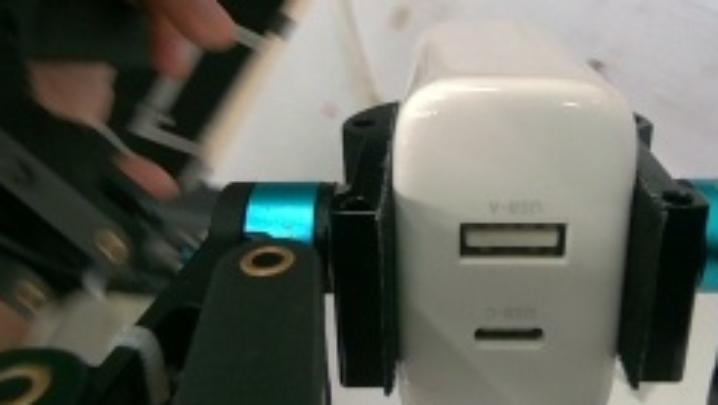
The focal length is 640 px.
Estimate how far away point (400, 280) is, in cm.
8.3
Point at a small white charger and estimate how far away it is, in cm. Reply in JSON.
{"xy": [514, 148], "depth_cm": 7.7}
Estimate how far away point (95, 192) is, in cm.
14.4
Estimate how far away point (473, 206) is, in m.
0.079
